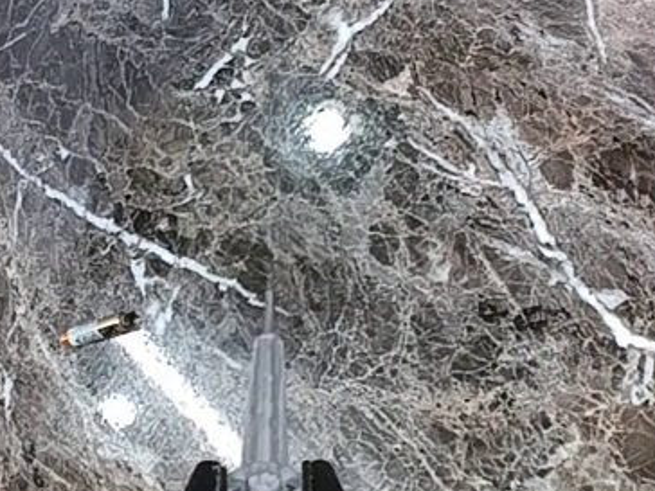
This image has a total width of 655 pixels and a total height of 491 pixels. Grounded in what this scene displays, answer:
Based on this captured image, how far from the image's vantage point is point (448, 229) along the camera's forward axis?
26.9 centimetres

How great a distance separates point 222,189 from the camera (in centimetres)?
30.7

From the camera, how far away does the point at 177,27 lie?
0.331m

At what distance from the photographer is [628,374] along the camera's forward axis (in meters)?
0.236

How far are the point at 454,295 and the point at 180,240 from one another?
0.140 meters

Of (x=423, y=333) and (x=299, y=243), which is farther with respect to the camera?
(x=299, y=243)

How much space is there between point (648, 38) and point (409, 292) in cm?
16.1

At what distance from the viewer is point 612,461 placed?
0.765ft

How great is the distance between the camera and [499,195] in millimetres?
263

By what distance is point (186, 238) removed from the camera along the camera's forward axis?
310 millimetres

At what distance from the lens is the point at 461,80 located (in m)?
0.275

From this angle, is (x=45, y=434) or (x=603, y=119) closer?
(x=603, y=119)

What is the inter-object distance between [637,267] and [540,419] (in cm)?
7.5

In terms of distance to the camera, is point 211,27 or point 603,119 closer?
point 603,119

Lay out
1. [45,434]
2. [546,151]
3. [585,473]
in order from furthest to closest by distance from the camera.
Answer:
[45,434] > [546,151] > [585,473]

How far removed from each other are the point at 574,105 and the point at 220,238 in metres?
0.180

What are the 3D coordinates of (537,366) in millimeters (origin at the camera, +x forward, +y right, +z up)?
(249, 89, -52)

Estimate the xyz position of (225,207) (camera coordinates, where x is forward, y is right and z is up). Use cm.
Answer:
(30.4, -5.1, 1.9)

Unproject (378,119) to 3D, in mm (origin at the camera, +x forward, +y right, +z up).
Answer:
(285, 24, 59)

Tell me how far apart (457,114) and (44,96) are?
0.849ft

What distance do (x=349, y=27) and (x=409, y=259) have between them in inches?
4.71

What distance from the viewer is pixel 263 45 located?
0.310 m

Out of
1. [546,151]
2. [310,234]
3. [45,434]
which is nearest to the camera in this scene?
[546,151]
